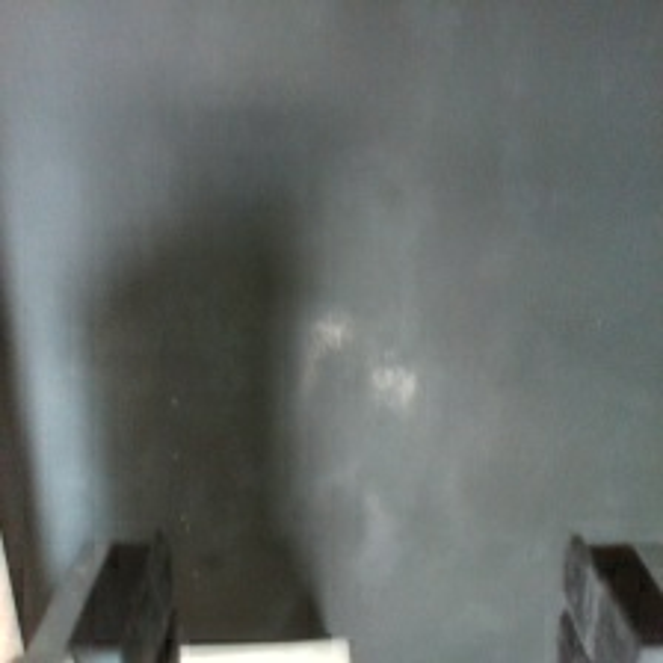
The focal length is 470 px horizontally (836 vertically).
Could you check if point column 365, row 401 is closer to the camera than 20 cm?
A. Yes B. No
A
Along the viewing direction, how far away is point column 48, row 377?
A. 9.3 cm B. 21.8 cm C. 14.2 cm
C
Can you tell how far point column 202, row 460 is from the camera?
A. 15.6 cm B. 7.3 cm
A
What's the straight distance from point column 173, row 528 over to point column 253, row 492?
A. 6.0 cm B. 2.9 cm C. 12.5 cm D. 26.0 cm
B
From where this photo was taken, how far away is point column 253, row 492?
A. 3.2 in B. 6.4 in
B
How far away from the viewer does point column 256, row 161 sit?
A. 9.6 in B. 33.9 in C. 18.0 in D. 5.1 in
D
